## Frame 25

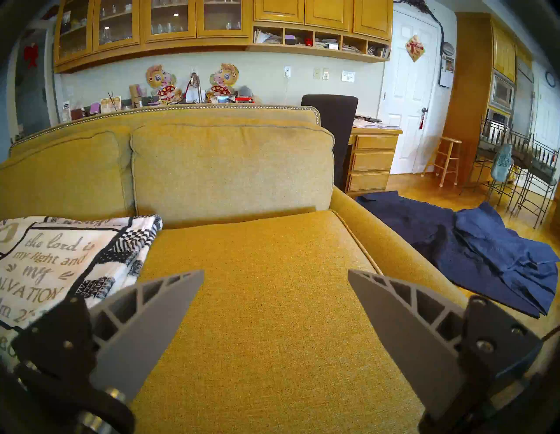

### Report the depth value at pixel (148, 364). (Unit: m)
about 0.067 m

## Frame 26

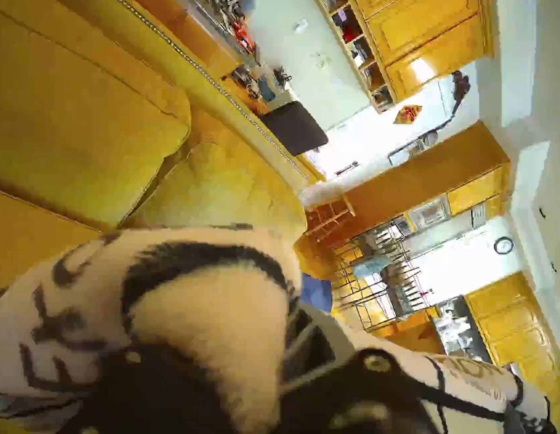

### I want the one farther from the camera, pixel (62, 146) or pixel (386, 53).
pixel (386, 53)

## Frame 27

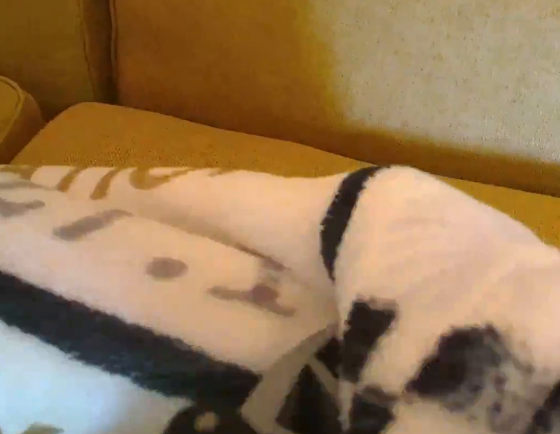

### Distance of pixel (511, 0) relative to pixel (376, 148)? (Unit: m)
about 0.174 m

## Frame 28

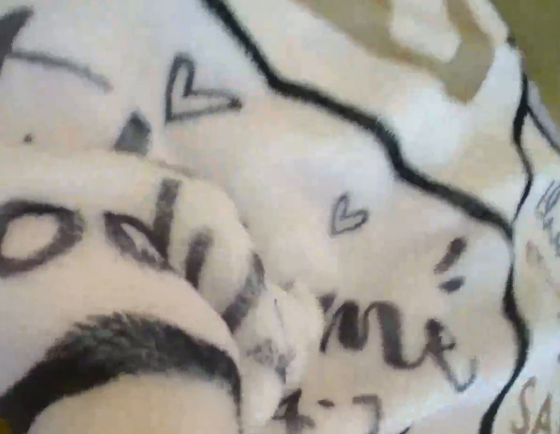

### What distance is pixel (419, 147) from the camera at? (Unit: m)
about 0.230 m

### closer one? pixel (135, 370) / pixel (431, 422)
pixel (135, 370)

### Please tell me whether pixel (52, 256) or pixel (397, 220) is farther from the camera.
pixel (397, 220)

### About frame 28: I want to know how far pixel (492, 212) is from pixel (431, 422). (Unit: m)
about 0.128 m

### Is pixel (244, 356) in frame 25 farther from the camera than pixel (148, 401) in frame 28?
yes

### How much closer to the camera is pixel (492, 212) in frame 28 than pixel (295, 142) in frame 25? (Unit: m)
0.388 m

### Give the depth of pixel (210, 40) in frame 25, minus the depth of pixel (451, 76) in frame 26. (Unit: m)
-1.441 m

